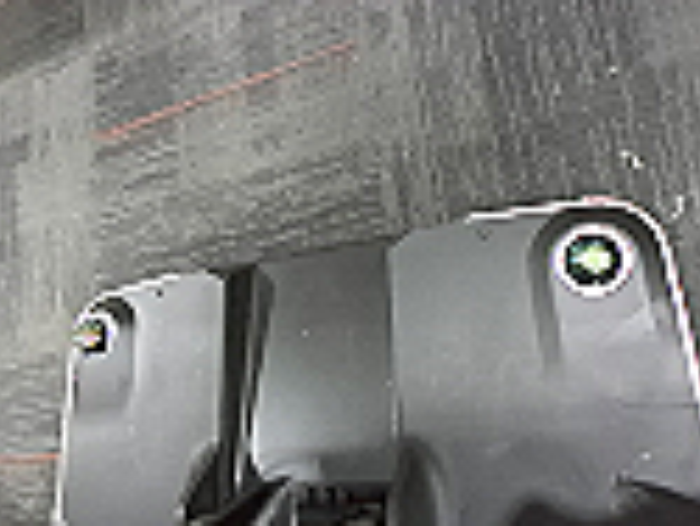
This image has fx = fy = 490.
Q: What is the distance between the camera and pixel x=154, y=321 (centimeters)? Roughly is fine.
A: 57 centimeters or so.
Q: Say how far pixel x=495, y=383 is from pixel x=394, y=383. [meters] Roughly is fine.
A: About 0.09 meters, straight-line.
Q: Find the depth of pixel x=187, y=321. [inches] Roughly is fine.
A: Looks like 22 inches.
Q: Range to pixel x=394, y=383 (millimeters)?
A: I'd estimate 431 millimeters.
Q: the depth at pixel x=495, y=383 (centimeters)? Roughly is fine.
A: About 39 centimeters from the camera.
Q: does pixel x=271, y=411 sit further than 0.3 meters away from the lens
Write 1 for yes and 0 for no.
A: 1
